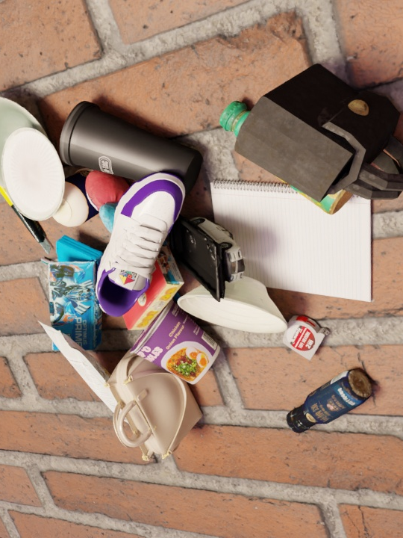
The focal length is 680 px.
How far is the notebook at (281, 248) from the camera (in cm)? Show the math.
Endpoints: (214, 220), (371, 242)
Real size: about 24.1 cm
Size in the image = sqrt((371 - 214)^2 + (242 - 220)^2) = 159 px
Distance = focal length * real size / size in the image = 680 * 24.1 / 159 = 103.1 cm
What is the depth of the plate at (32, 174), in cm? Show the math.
Endpoints: (18, 129), (48, 219)
Real size: about 15.9 cm
Size in the image = sqrt((48 - 18)^2 + (219 - 129)^2) = 95 px
Distance = focal length * real size / size in the image = 680 * 15.9 / 95 = 113.8 cm
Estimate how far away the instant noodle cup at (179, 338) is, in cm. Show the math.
Endpoints: (151, 324), (206, 372)
Real size: about 12.7 cm
Size in the image = sqrt((206 - 151)^2 + (372 - 324)^2) = 73 px
Distance = focal length * real size / size in the image = 680 * 12.7 / 73 = 118.3 cm
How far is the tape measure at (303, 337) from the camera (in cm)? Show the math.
Endpoints: (287, 323), (320, 345)
Real size: about 6.3 cm
Size in the image = sqrt((320 - 287)^2 + (345 - 323)^2) = 40 px
Distance = focal length * real size / size in the image = 680 * 6.3 / 40 = 107.1 cm
